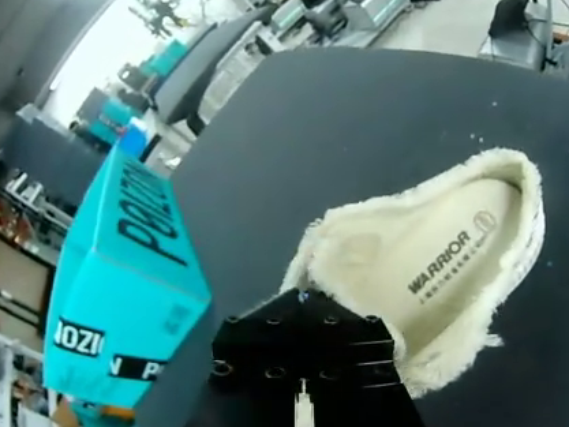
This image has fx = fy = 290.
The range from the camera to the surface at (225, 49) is 108.3cm.
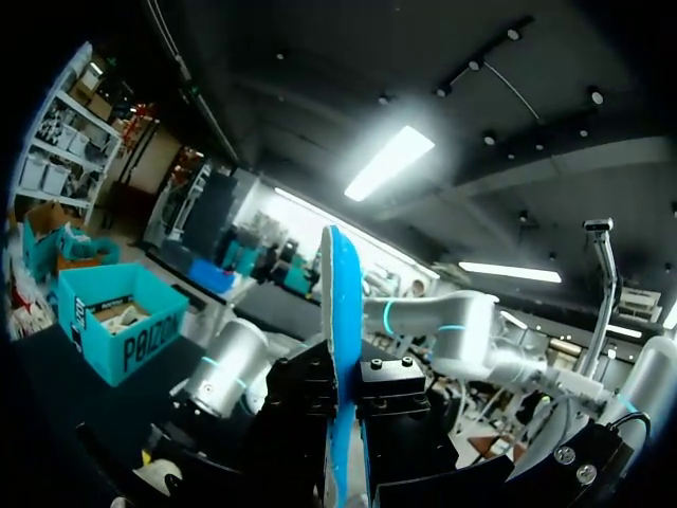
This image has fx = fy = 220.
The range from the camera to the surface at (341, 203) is 457.6cm.
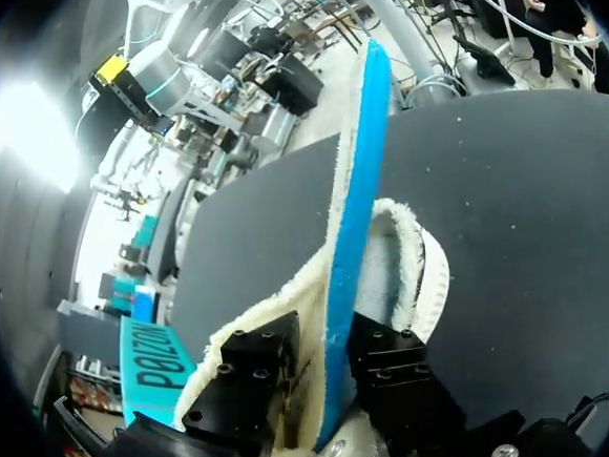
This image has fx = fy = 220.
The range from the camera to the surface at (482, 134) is 12.9cm.
